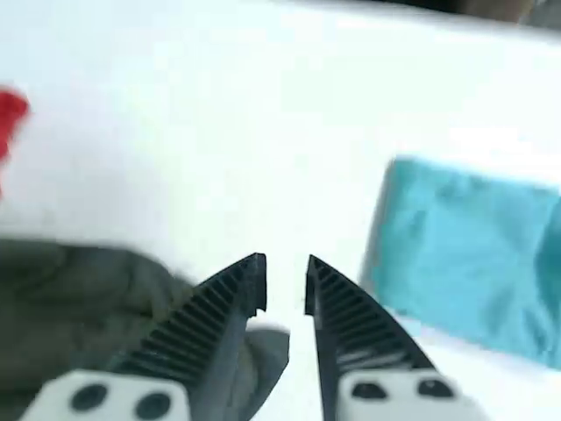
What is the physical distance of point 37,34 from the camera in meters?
0.37

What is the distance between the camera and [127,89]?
361 millimetres

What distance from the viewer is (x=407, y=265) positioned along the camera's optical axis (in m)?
0.30

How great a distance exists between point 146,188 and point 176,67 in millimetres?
119

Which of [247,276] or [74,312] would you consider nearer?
[247,276]

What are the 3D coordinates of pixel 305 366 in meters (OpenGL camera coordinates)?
(0.012, -0.119, -0.304)

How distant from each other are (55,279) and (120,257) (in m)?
0.05

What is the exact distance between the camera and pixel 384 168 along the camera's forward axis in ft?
1.14

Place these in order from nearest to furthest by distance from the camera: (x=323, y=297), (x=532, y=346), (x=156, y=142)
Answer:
(x=323, y=297) → (x=532, y=346) → (x=156, y=142)

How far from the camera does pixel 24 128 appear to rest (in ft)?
1.14

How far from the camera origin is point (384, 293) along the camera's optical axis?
295mm

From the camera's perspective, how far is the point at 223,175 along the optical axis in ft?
1.12

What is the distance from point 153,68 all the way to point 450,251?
30.4 centimetres

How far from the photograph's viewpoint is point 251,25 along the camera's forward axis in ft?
1.25

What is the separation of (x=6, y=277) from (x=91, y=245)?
0.06m

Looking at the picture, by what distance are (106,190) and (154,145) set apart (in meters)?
0.06

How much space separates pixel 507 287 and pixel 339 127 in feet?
0.61

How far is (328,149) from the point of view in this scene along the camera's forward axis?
0.35 metres

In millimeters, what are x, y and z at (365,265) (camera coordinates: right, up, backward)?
(62, -45, -324)

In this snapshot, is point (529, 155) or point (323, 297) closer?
point (323, 297)

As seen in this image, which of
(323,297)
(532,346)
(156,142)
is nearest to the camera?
(323,297)

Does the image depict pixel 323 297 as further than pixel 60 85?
No

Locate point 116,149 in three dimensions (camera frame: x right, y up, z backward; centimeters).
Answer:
(-15.1, 5.3, -34.5)
